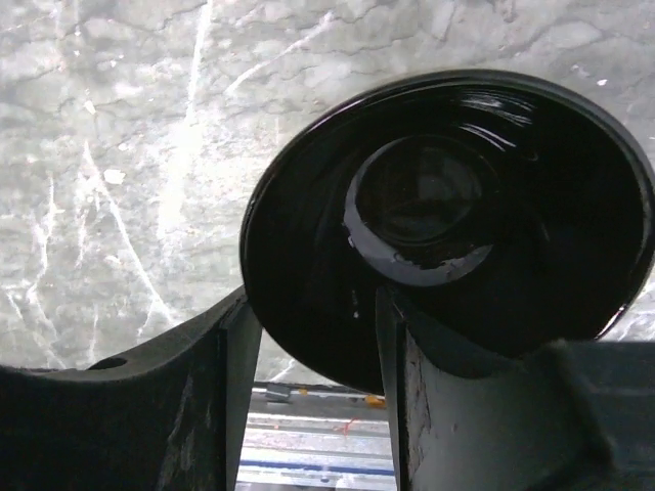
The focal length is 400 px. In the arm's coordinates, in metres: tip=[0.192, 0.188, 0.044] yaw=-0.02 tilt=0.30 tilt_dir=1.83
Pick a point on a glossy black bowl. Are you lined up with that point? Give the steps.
Glossy black bowl: pixel (487, 191)
Spot straight below the gripper: (326, 288)
Error right in the image: about 0.055 m
Error up in the image: about 0.032 m
Image right, in the arm's axes = (cos(yaw), sin(yaw)) = (cos(-0.02), sin(-0.02)) = (1.000, -0.020)
Image up, in the arm's axes = (-sin(yaw), cos(yaw)) = (0.020, 1.000)
Move = error right * image right + error up * image up = 0.055 * (1.000, -0.020) + 0.032 * (0.020, 1.000) = (0.056, 0.031) m
Goal = tip + move = (0.192, 0.188) + (0.056, 0.031) = (0.248, 0.219) m
Length of the move = sqrt(0.056^2 + 0.031^2) = 0.064 m
Lined up (within 0.02 m)? 0.064 >= 0.02, so no
